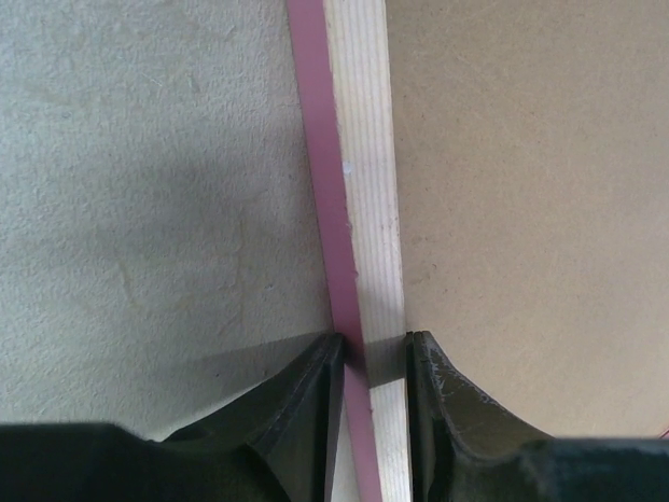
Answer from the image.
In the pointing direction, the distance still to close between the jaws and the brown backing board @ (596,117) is 3.5 in.
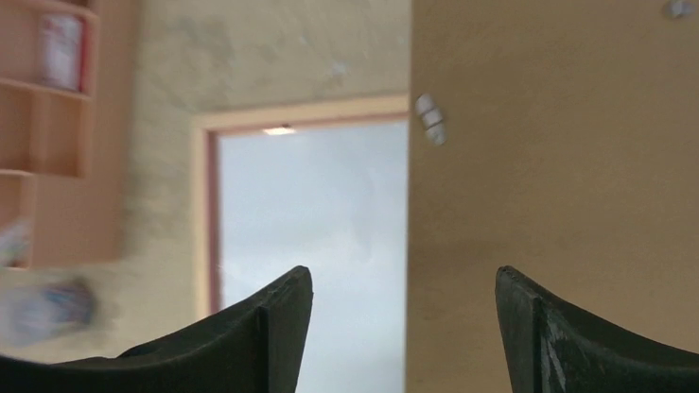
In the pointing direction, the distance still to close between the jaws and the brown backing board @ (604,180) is 2.8 in.
